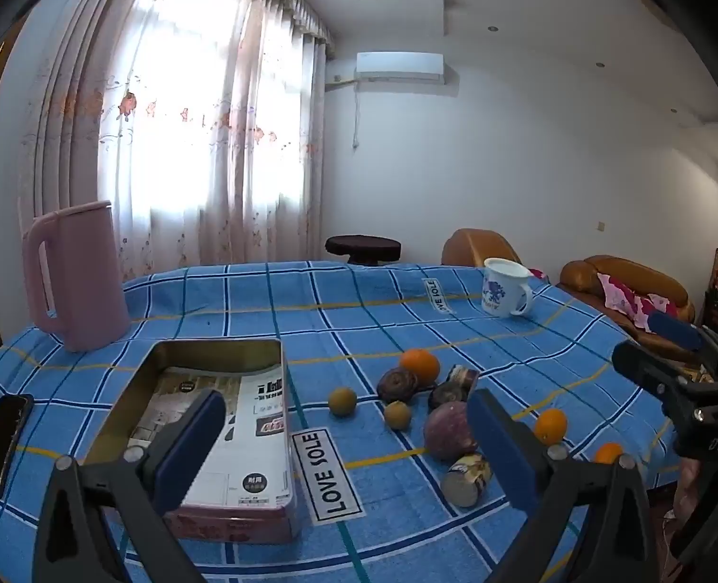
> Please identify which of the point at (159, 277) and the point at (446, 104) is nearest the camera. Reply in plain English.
Pretty sure it's the point at (159, 277).
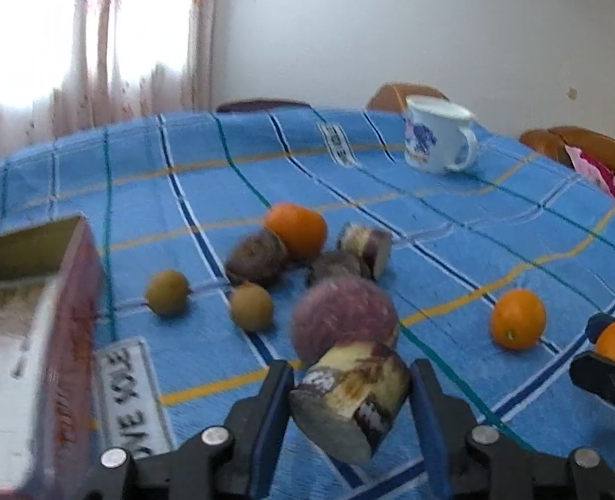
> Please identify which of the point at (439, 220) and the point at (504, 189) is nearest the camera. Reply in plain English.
Pretty sure it's the point at (439, 220).
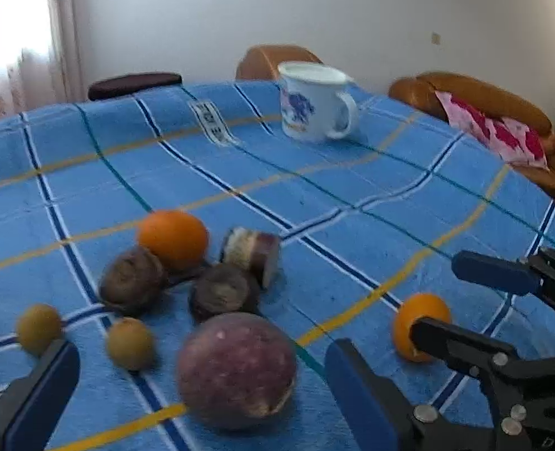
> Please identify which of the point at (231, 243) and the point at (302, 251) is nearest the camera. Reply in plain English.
Pretty sure it's the point at (231, 243).
